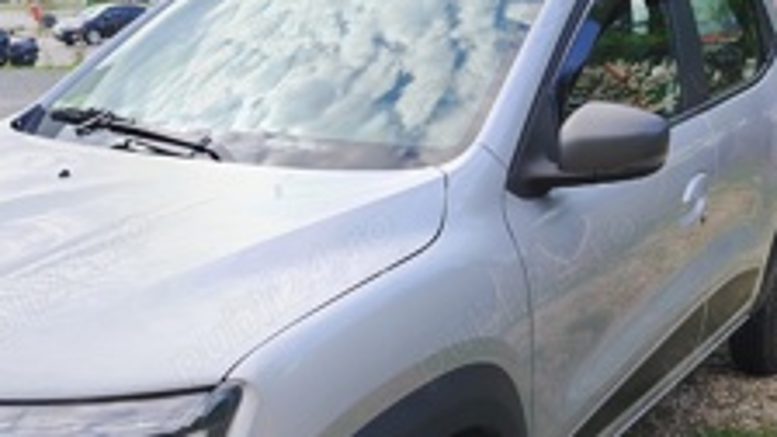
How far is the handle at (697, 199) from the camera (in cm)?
241.1
